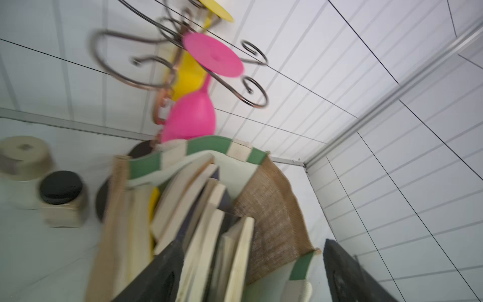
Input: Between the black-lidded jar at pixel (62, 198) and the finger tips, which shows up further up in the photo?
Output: The black-lidded jar at pixel (62, 198)
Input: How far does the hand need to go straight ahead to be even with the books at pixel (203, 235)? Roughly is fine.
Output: ~3 inches
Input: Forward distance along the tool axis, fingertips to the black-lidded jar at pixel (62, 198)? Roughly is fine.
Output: ~5 inches
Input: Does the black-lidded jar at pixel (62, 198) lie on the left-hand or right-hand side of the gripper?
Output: Left
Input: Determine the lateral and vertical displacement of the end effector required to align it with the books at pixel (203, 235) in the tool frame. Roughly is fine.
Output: Left 2 inches, down 4 inches
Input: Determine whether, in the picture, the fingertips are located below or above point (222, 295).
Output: Above
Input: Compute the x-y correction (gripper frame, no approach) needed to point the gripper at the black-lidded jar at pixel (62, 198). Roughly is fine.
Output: Left 10 inches, down 3 inches
